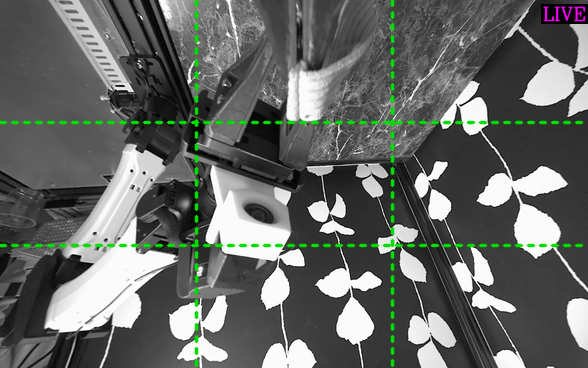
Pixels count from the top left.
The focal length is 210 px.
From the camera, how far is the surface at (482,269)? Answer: 55.6 cm
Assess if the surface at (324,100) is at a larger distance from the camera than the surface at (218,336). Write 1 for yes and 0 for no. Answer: 0
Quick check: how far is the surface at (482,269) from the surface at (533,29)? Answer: 52.9 cm
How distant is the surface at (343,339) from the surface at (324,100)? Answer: 62.8 cm
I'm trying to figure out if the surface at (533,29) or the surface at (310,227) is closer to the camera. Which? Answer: The surface at (533,29)
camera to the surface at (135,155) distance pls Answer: 36.2 cm
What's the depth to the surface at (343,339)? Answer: 55.3 cm
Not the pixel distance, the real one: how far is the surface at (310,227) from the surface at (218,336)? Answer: 38.3 cm
